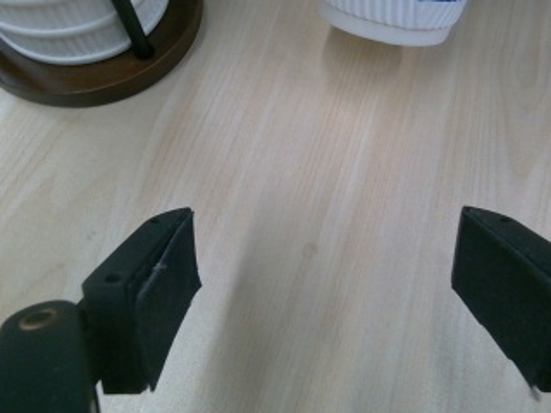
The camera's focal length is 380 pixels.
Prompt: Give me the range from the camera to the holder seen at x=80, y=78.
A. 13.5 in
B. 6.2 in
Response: B.

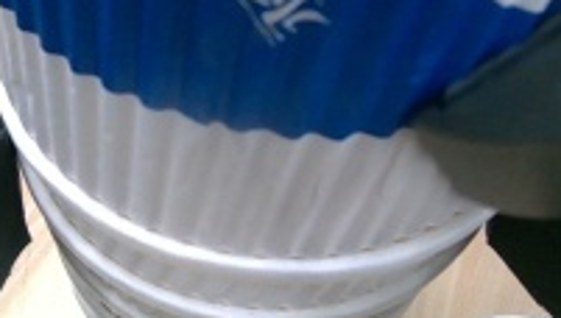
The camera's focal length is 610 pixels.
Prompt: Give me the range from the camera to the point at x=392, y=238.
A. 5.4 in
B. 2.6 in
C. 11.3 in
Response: B.

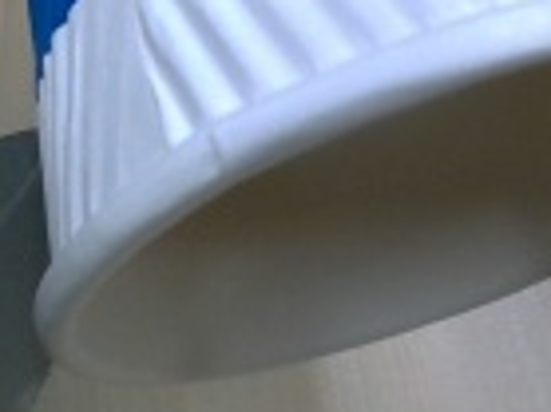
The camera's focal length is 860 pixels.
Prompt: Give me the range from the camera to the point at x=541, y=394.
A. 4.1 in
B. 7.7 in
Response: B.

